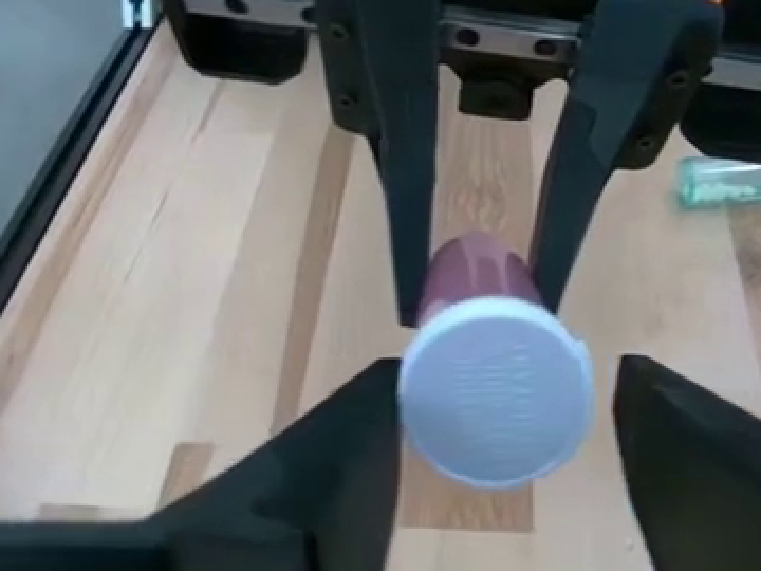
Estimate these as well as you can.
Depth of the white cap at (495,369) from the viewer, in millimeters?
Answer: roughly 90 millimeters
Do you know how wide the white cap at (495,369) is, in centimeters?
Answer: roughly 2.5 centimeters
